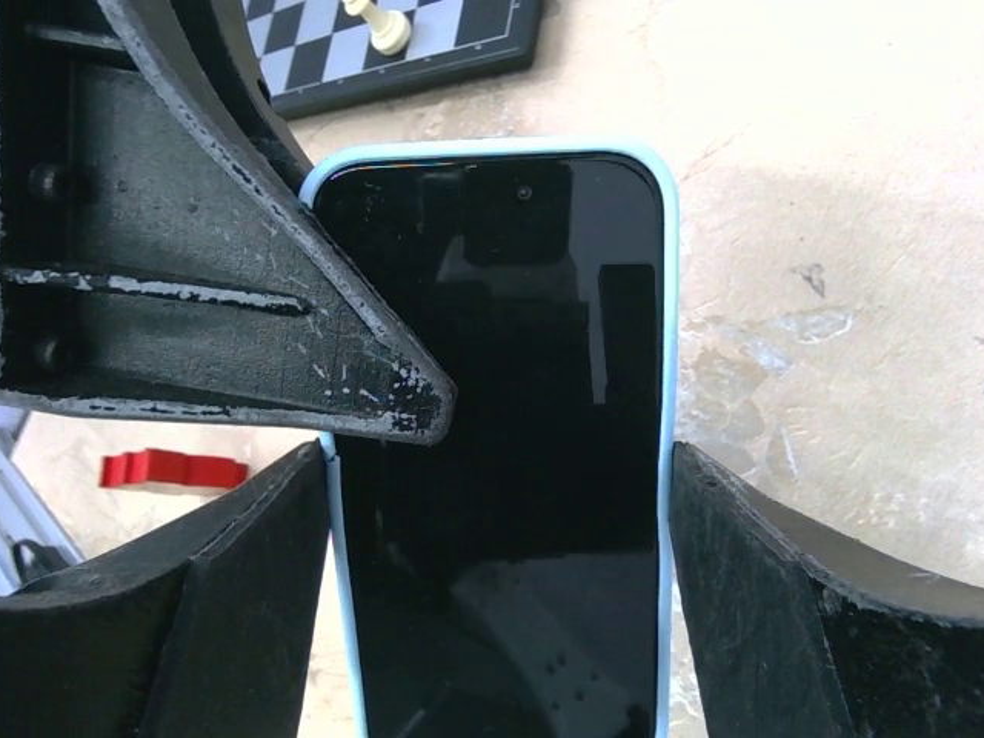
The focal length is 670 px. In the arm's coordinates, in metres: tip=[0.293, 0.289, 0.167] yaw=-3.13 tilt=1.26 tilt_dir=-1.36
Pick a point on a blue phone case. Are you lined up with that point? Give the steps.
Blue phone case: pixel (488, 146)
Spot straight below the gripper: (498, 496)
Gap right in the image: about 0.024 m
Gap up in the image: about 0.056 m
Image right, in the arm's axes = (cos(yaw), sin(yaw)) = (cos(-3.13), sin(-3.13)) = (-1.000, -0.012)
Image up, in the arm's axes = (-sin(yaw), cos(yaw)) = (0.012, -1.000)
Move = gap right * image right + gap up * image up = 0.024 * (-1.000, -0.012) + 0.056 * (0.012, -1.000) = (-0.023, -0.056) m
New position = tip + move = (0.293, 0.289) + (-0.023, -0.056) = (0.270, 0.233) m
Distance to move = sqrt((-0.023)^2 + (-0.056)^2) = 0.061 m
Lined up (within 0.02 m)? 0.061 >= 0.02, so no
